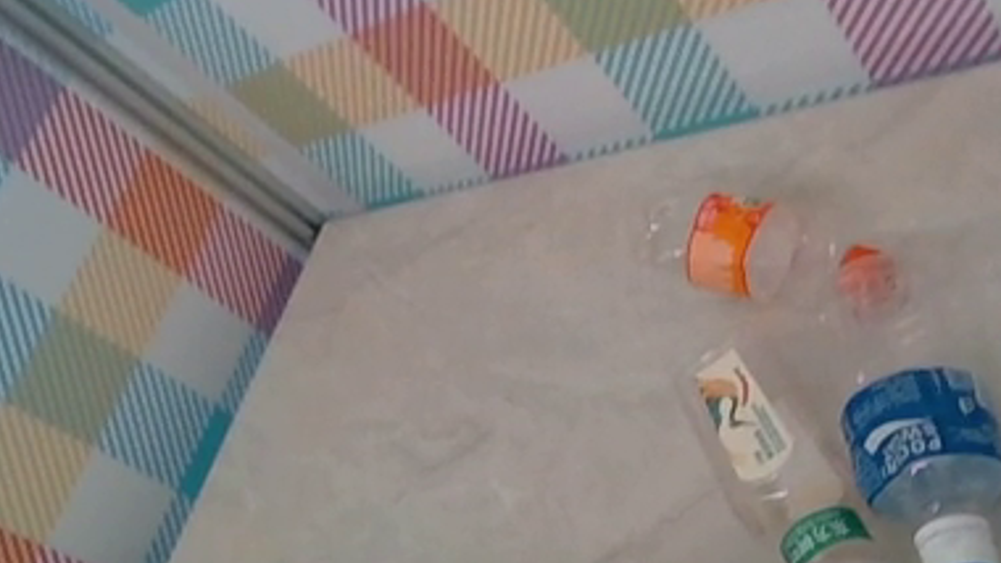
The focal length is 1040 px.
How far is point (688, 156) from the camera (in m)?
0.736
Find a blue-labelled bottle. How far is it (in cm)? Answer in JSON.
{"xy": [918, 422], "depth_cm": 44.6}
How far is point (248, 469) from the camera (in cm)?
85.6
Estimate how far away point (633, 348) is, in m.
0.664
